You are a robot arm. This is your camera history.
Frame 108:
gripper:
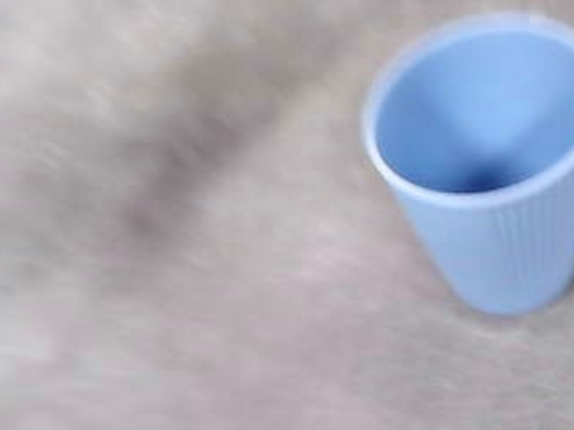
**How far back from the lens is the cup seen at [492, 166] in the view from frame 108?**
356 mm

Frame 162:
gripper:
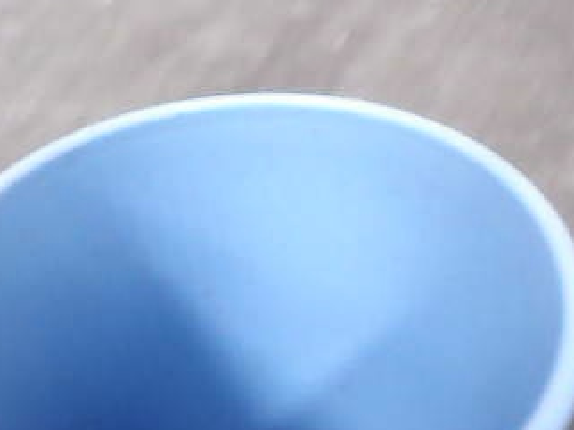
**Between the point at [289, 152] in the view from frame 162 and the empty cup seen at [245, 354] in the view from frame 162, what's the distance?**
36 mm

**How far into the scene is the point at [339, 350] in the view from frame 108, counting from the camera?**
367 mm

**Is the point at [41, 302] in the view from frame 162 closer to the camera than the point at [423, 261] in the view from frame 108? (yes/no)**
Yes

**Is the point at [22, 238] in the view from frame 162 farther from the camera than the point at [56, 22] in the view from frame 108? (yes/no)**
No

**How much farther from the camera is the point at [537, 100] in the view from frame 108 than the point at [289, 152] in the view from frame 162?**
203 mm

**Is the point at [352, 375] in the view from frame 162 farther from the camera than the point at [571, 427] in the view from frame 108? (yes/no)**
No

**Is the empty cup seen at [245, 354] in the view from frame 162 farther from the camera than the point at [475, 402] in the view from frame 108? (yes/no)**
No

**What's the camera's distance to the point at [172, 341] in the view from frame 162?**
127 mm

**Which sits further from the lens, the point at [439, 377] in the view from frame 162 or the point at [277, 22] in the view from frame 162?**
The point at [277, 22] in the view from frame 162

